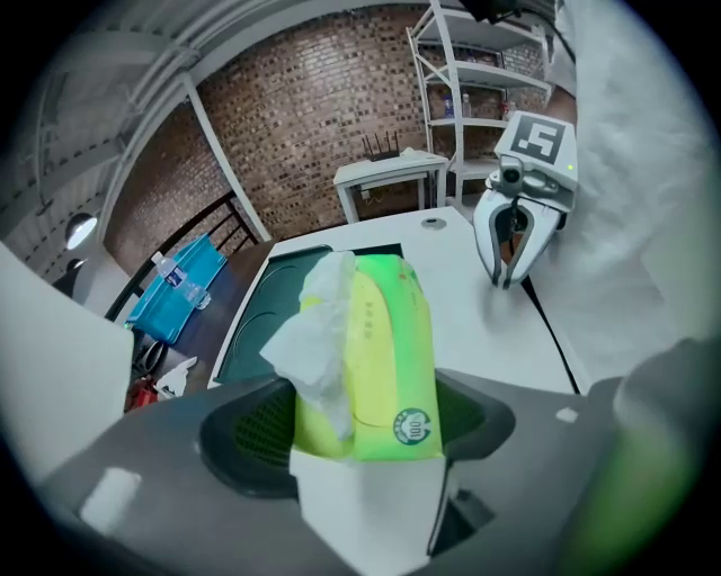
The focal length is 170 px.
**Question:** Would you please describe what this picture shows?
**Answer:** A fisheye view from a gripper holding a yellow-green pack with white tissue over a white table, with another gripper, a blue bin, white shelves and a brick wall beyond.

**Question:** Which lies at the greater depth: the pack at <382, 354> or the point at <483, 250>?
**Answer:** point at <483, 250>

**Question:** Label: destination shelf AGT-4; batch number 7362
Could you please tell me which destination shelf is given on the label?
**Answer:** The destination shelf on the label is AGT-4.

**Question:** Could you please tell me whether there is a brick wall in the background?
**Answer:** Yes, there is a brick wall in the background.

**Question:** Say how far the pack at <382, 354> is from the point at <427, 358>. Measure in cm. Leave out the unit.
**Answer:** 2.3

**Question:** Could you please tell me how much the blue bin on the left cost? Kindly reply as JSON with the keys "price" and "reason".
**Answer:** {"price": null, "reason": "The price can't be told from the photo."}

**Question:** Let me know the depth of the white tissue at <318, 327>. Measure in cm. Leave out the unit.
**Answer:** 8.1

